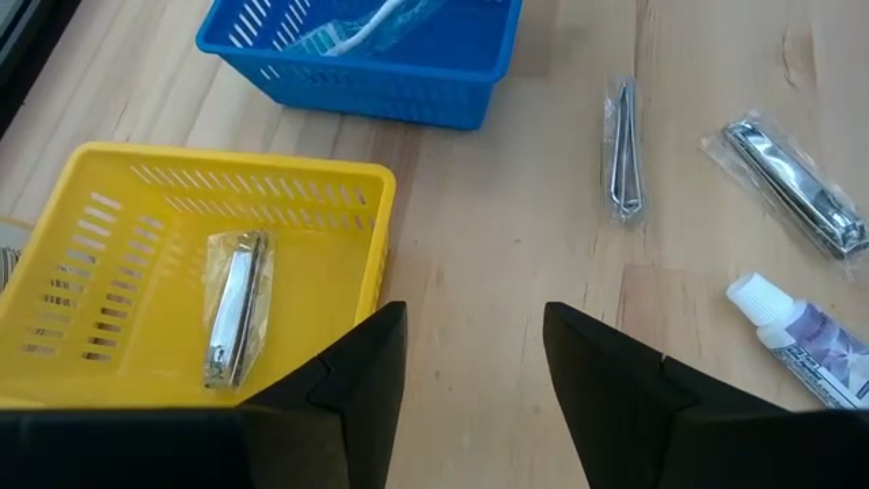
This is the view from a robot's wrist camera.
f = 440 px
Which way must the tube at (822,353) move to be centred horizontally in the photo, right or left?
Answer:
Left
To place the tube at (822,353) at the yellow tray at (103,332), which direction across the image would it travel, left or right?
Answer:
Left
